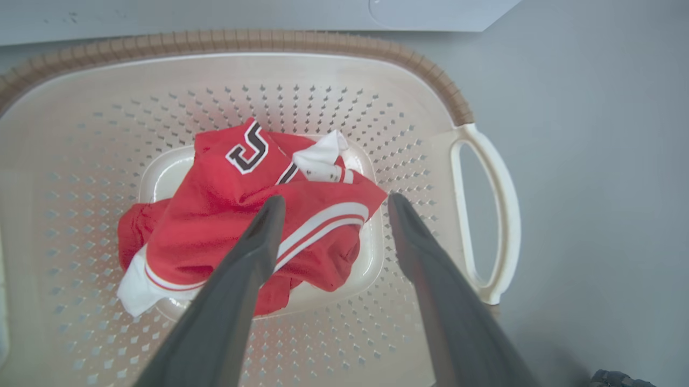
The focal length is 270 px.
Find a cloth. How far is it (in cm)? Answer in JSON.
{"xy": [180, 231], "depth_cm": 19.0}
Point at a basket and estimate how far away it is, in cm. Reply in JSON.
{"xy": [111, 101], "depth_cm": 17.2}
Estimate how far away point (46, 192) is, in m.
0.159
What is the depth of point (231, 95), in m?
0.201
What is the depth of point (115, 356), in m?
0.180
